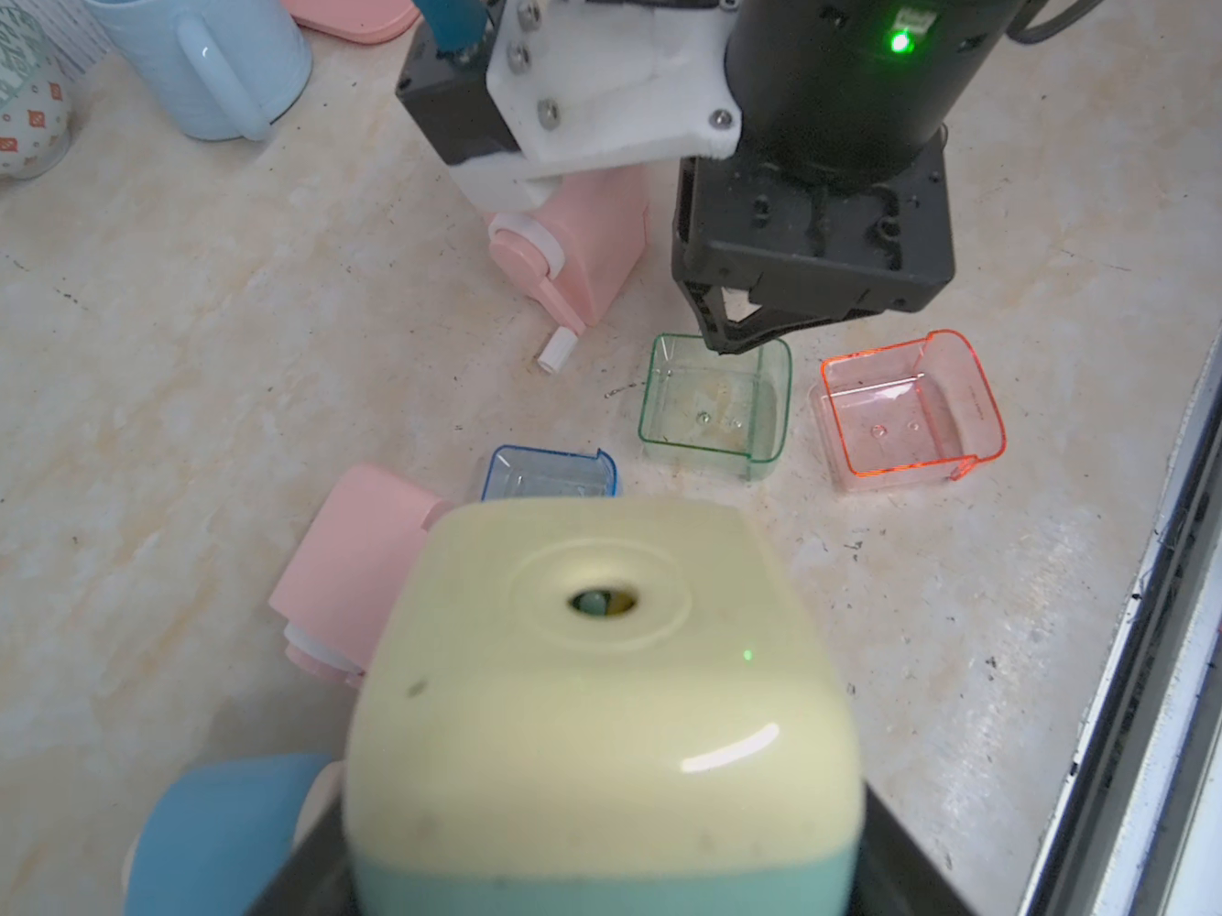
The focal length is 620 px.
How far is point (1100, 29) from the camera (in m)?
0.346
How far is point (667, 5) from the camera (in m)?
0.160
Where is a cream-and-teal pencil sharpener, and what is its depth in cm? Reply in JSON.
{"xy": [605, 742], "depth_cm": 5.4}
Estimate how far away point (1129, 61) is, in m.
0.336
